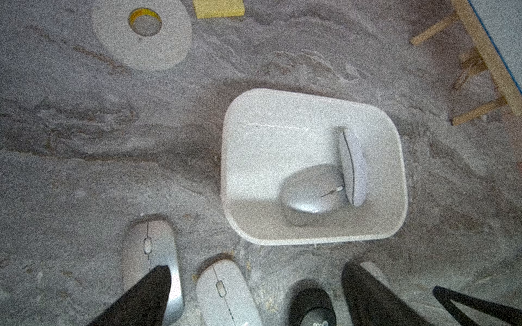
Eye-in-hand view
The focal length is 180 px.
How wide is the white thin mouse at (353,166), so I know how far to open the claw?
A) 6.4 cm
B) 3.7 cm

B)

